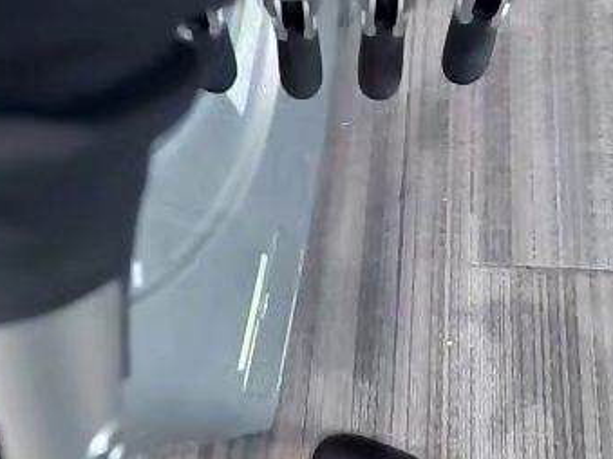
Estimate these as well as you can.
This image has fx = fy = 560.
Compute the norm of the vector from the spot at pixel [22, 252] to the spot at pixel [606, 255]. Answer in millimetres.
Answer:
My estimate is 565 millimetres.
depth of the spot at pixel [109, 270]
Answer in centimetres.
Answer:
9.0 centimetres or so.
